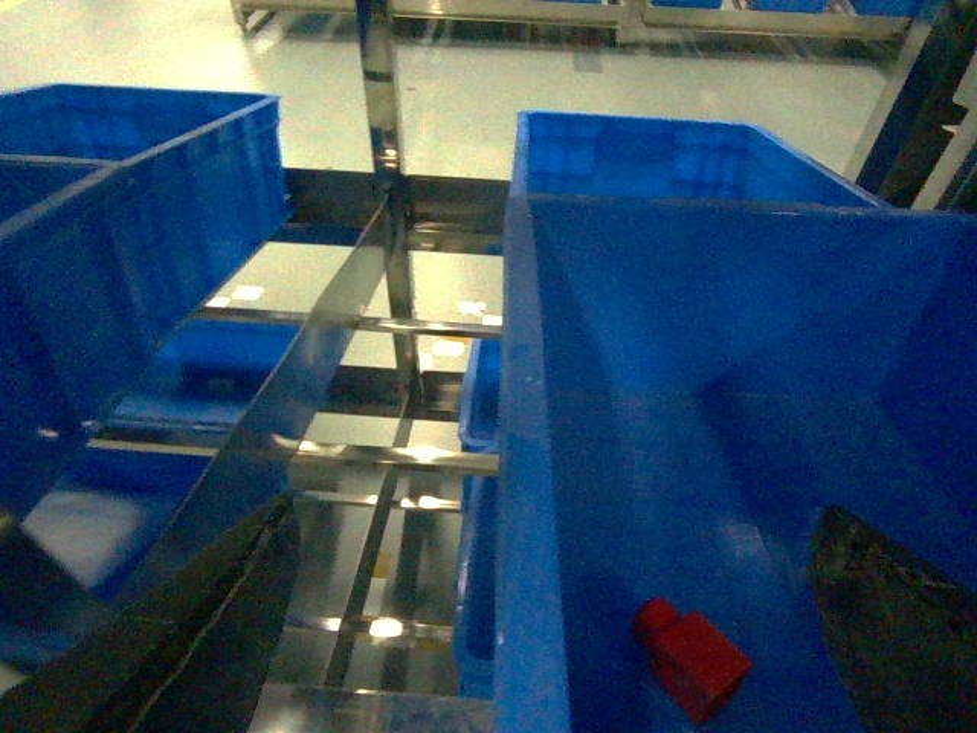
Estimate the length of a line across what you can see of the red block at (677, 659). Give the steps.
True span ≈ 4.2 cm
Edges: (656, 681), (712, 625)
Span in pixels = sqrt((712 - 656)^2 + (681 - 625)^2) = 79 px
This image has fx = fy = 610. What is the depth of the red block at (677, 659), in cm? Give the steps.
Depth = focal length * true span / span in pixels = 610 * 4.2 / 79 = 32.4 cm
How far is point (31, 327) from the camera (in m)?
0.39
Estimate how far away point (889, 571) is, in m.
0.08
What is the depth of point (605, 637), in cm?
34.3
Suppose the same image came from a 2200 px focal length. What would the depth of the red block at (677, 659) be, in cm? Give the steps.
Depth = focal length * true span / span in pixels = 2200 * 4.2 / 79 = 117.0 cm
